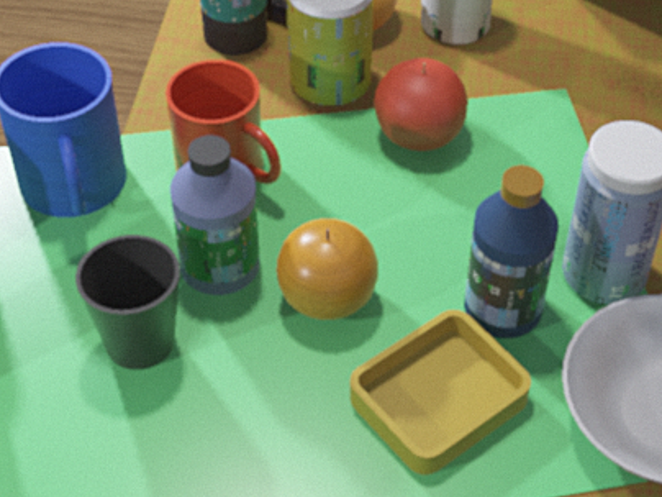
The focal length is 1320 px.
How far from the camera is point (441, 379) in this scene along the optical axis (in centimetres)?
100.0

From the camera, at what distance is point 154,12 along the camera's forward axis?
8.233ft

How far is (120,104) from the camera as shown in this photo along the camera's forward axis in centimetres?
235.0

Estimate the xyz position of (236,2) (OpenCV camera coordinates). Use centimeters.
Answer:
(-8.4, -22.0, 119.2)

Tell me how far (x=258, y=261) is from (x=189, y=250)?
0.064m

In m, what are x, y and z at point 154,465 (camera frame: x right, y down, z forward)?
(-0.124, 0.153, 0.959)

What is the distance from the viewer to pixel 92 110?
1.038 meters

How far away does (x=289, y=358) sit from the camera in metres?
1.017

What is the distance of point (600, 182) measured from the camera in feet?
3.139

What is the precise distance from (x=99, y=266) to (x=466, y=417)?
290 millimetres

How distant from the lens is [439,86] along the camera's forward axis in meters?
1.107

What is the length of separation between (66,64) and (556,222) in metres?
0.421

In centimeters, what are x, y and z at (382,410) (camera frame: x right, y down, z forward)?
(3.7, 11.7, 95.8)

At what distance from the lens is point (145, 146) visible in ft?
3.810

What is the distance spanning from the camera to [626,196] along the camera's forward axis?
3.114 ft
